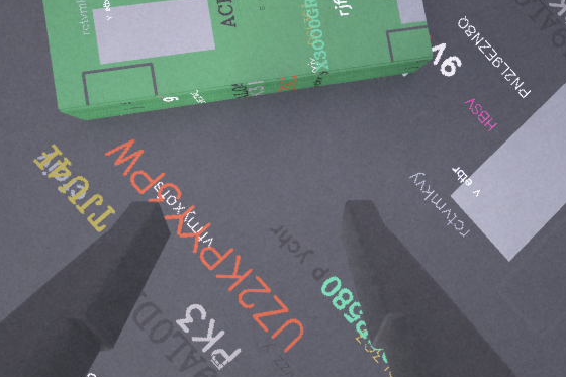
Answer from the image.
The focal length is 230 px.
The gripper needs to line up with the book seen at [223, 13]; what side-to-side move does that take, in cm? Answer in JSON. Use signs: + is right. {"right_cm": -1.8}
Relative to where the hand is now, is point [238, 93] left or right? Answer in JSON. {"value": "left"}
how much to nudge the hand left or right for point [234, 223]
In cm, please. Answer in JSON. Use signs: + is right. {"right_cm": -1.5}
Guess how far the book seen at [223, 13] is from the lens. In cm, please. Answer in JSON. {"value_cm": 11.6}
